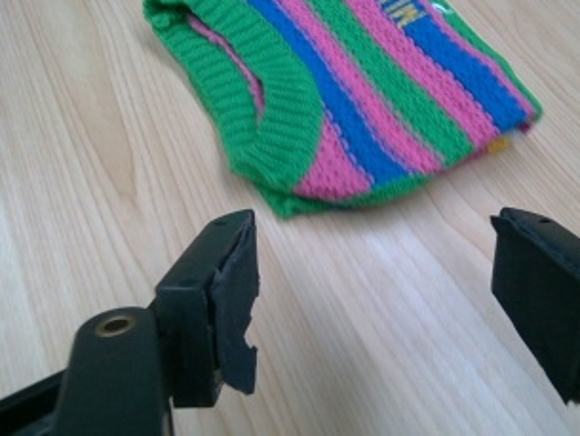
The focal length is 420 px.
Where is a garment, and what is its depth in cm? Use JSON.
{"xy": [358, 92], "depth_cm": 18.6}
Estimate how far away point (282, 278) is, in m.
0.15
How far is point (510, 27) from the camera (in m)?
0.24
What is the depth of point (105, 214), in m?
0.15
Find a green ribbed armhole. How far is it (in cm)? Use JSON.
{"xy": [270, 147], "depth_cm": 16.6}
